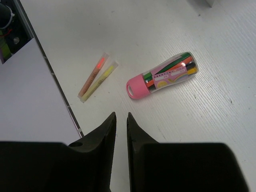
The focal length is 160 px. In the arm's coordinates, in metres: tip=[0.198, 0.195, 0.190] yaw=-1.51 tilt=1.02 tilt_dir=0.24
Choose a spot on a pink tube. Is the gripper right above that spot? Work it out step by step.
Pink tube: pixel (162, 76)
Where the gripper would land: (148, 116)
Offset right in the image ≈ 0.031 m
Offset up in the image ≈ 0.070 m
Image right, in the arm's axes = (cos(yaw), sin(yaw)) = (cos(-1.51), sin(-1.51)) = (0.061, -0.998)
Image up, in the arm's axes = (-sin(yaw), cos(yaw)) = (0.998, 0.061)
Move = offset right * image right + offset up * image up = 0.031 * (0.061, -0.998) + 0.070 * (0.998, 0.061) = (0.072, -0.027) m
New position = tip + move = (0.198, 0.195) + (0.072, -0.027) = (0.270, 0.168) m
Distance to move = sqrt(0.072^2 + (-0.027)^2) = 0.077 m
Lined up (within 0.02 m)? 0.077 >= 0.02, so no
